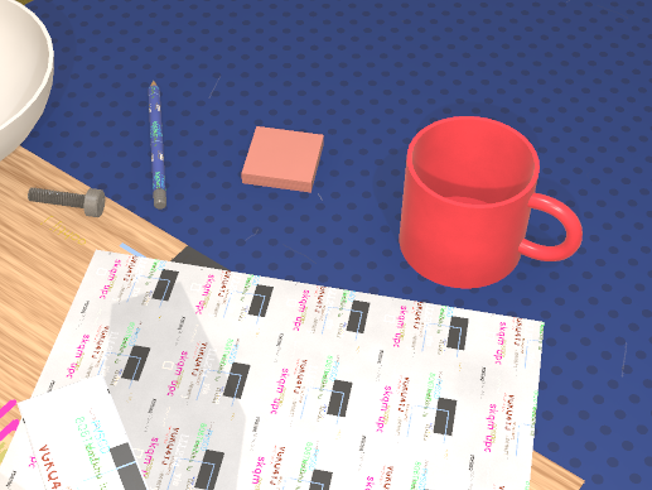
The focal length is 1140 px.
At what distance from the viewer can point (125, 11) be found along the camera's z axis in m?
0.94

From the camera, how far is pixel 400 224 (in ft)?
2.52

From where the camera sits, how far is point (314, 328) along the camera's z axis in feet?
2.36

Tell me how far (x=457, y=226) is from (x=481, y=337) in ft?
0.24

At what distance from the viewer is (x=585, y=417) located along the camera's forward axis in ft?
2.23

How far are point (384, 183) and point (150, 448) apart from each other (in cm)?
26.2

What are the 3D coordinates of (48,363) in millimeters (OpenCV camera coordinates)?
(-170, 72, 697)

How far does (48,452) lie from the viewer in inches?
17.68

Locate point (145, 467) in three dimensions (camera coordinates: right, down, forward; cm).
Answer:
(-10.3, 12.7, 64.9)

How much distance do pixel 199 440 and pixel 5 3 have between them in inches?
14.68

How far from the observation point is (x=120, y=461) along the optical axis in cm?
44.7

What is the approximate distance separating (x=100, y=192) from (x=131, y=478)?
14.17 inches

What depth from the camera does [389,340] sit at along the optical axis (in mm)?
713

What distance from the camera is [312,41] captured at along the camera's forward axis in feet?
3.00

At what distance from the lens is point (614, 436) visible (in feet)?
2.20

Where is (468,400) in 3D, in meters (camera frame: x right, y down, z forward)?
(0.085, 0.093, 0.684)

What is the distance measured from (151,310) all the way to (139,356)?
37mm

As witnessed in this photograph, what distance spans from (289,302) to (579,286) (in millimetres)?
190
